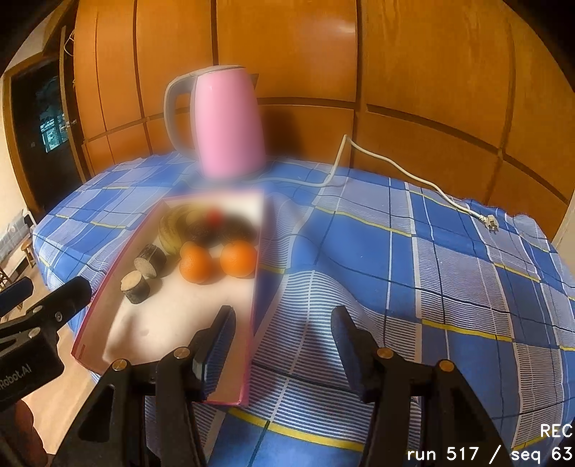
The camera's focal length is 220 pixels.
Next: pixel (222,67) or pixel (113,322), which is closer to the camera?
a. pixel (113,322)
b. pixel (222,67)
a
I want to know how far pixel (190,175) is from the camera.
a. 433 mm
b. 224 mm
a
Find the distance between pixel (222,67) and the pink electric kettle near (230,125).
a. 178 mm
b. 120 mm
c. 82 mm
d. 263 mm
b
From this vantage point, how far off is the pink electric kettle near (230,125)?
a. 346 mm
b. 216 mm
a
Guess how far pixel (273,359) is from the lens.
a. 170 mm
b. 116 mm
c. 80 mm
a
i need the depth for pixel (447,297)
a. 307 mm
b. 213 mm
b
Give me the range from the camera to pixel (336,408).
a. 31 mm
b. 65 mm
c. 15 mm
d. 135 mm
d
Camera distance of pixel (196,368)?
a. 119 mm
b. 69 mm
b
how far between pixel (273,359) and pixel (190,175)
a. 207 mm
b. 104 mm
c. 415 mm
c
